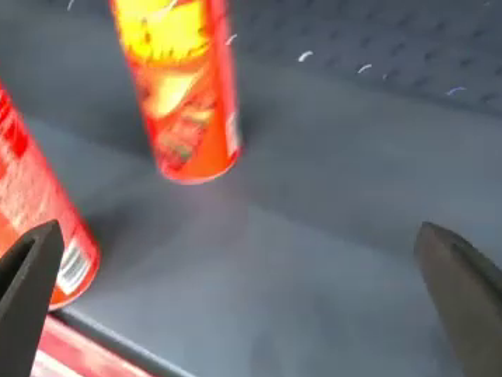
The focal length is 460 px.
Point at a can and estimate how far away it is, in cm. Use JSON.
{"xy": [173, 30], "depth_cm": 24.5}
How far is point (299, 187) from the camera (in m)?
0.340
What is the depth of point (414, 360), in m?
0.265
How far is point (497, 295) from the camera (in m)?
0.093
